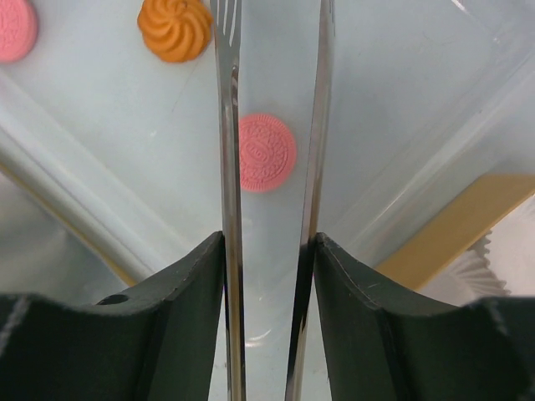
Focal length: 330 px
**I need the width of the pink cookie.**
3.4 cm

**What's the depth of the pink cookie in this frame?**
19.1 cm

